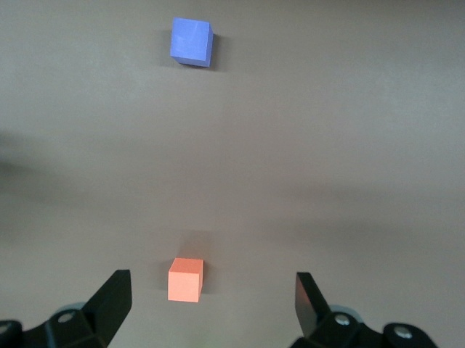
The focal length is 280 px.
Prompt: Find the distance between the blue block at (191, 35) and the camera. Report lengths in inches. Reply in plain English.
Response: Along the camera's viewing axis, the blue block at (191, 35) is 17.8 in out.

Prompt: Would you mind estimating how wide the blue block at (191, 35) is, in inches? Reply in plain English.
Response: Side to side, the width of the blue block at (191, 35) is about 2.6 in.

